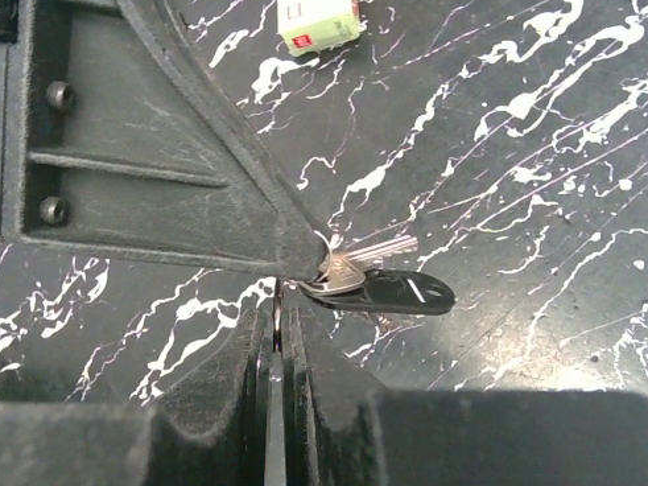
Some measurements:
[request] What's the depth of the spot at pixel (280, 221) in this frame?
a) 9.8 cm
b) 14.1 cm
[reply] b
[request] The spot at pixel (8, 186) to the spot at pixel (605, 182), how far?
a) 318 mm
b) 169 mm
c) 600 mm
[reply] a
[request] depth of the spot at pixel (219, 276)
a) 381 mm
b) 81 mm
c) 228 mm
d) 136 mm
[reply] a
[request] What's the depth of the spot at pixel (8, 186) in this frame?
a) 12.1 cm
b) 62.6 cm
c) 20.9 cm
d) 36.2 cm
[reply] a
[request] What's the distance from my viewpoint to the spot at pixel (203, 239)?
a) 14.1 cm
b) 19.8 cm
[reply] a
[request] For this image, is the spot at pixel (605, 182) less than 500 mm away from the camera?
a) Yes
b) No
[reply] a
